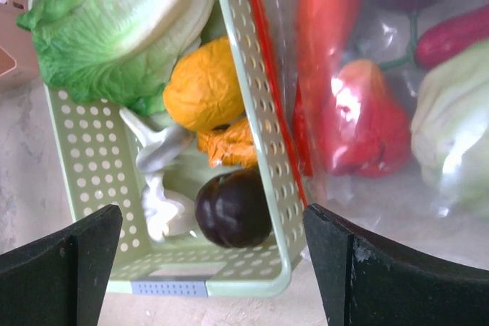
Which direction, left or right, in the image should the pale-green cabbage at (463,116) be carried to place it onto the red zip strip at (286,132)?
left
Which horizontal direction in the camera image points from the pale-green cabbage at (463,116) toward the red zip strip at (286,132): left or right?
left
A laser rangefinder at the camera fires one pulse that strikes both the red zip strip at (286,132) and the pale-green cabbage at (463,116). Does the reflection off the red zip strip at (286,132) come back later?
yes
